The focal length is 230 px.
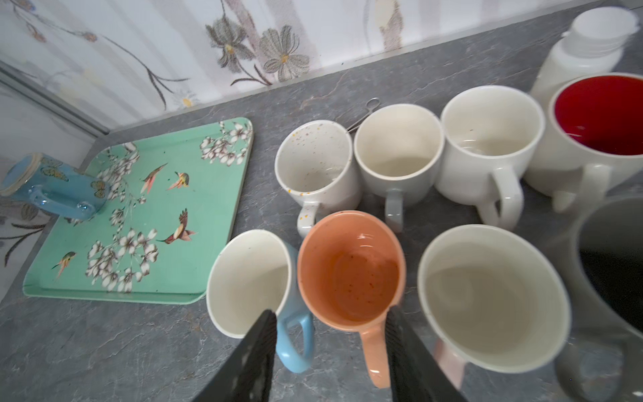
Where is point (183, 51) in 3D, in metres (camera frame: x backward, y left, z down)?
(-0.469, 0.302, -0.273)

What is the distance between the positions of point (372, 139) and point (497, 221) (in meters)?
0.147

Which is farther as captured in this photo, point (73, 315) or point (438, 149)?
point (73, 315)

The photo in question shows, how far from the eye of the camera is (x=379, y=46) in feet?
1.455

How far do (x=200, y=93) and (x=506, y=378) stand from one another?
2.277 ft

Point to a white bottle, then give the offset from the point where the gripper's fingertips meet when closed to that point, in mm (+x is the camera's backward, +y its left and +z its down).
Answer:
(584, 42), offset (-104, -225, -174)

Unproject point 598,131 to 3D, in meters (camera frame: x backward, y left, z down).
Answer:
(-0.222, -0.264, -0.056)

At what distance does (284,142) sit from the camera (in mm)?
262

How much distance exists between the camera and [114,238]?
16.50 inches

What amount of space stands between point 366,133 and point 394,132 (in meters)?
0.034

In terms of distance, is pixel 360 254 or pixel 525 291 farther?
pixel 360 254

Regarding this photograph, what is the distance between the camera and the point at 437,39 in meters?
0.420

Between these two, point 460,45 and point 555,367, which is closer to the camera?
point 555,367

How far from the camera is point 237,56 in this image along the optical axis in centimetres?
47.2

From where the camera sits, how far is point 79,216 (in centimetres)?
43.0

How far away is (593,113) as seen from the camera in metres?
0.216

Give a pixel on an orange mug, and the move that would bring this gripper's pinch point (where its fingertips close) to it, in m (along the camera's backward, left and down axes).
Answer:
(351, 271), offset (-0.170, -0.027, 0.036)

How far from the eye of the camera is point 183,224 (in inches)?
15.03

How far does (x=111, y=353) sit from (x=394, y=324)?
44.6 cm
